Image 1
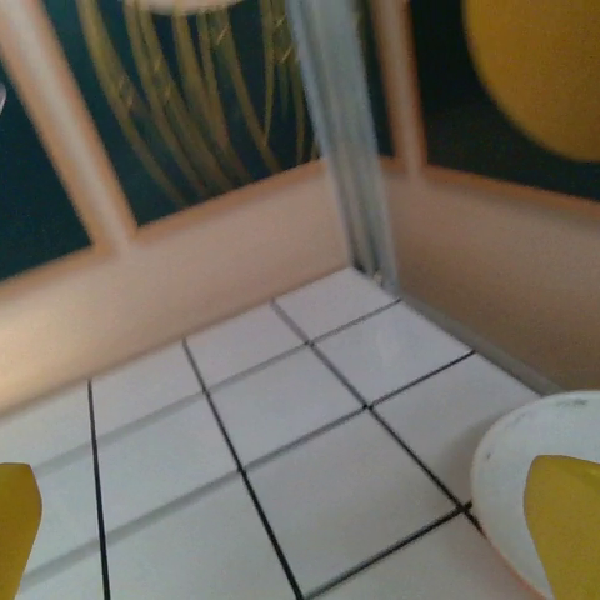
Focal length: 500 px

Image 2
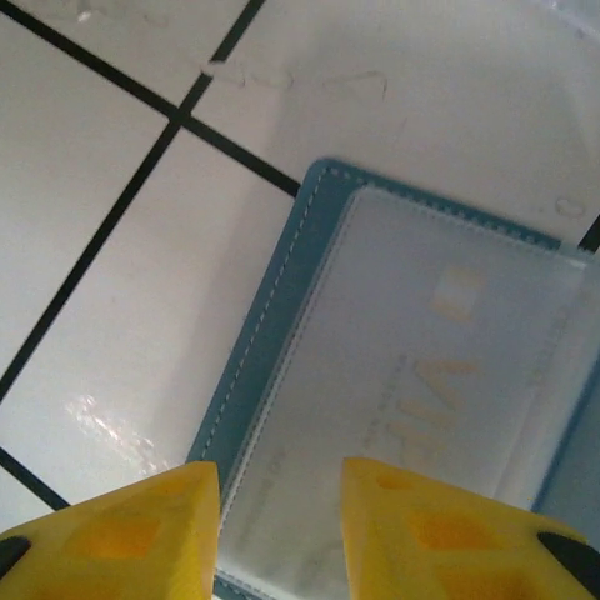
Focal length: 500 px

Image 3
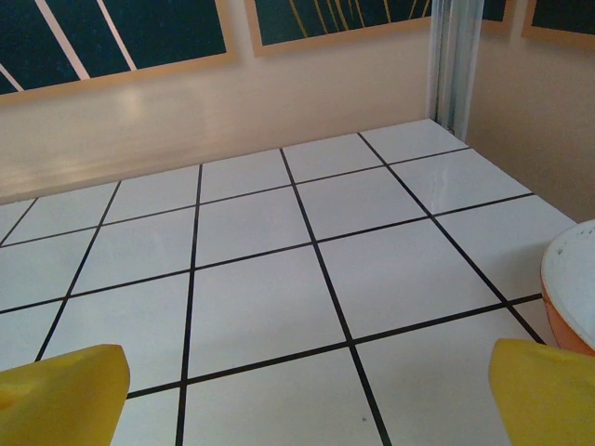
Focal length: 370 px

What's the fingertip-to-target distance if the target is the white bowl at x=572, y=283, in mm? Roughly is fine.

173 mm.

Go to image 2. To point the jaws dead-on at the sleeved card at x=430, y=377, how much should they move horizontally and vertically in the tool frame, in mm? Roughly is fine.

Right by 33 mm; up by 11 mm.

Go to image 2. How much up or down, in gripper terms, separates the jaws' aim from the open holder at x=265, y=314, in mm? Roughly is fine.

Up by 19 mm.

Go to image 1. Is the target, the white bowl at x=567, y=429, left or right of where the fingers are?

Right.

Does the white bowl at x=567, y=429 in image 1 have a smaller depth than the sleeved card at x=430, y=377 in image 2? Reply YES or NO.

NO.

